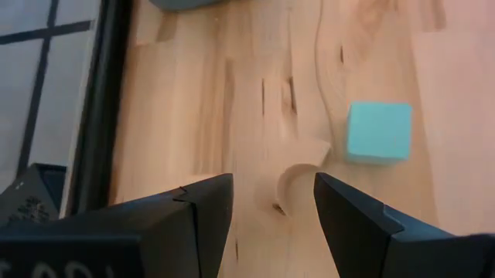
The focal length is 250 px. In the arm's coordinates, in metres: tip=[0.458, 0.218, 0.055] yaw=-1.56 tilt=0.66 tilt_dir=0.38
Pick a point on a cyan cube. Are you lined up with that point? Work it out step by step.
Cyan cube: at (379, 120)
Going straight down, the gripper lands at: (289, 192)
Offset right in the picture ≈ 0.050 m
Offset up in the picture ≈ 0.032 m
Picture right, in the arm's axes = (cos(yaw), sin(yaw)) = (cos(-1.56), sin(-1.56)) = (0.011, -1.000)
Picture up, in the arm's axes = (-sin(yaw), cos(yaw)) = (1.000, 0.011)
Move = offset right × picture right + offset up × picture up = 0.050 × (0.011, -1.000) + 0.032 × (1.000, 0.011) = (0.033, -0.050) m
New position = tip + move = (0.458, 0.218) + (0.033, -0.050) = (0.491, 0.168) m
Distance to move = √(0.033² + (-0.050)²) = 0.060 m
Lined up (within 0.02 m)? 0.060 ≥ 0.02, so no
